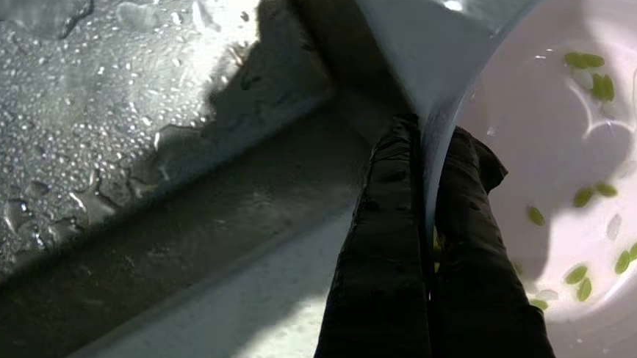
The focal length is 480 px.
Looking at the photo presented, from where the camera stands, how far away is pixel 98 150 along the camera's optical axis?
410 mm

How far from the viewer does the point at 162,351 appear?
0.747ft

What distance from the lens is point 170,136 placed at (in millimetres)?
411

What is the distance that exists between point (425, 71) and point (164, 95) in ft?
0.86

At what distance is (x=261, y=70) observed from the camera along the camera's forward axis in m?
0.40

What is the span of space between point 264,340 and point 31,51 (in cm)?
29.8

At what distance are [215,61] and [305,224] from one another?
22.3cm

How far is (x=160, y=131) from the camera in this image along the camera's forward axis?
0.41 meters

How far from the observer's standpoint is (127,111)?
1.321 feet

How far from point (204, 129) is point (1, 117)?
0.495ft

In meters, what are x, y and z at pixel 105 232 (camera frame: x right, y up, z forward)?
(-0.179, -0.045, 0.426)

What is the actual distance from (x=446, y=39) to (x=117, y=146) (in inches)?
12.01

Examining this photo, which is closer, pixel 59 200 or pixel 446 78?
pixel 446 78

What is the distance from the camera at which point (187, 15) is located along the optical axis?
0.38 metres

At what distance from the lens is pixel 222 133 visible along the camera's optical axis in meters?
0.41

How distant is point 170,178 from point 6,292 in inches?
6.80

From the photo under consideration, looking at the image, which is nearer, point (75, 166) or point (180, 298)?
point (180, 298)

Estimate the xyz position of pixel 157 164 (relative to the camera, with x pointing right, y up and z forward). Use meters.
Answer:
(-0.134, 0.012, 0.417)

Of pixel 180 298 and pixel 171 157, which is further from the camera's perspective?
pixel 171 157

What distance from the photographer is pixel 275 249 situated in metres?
0.22

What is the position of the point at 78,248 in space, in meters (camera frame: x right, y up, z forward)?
(-0.203, -0.059, 0.430)
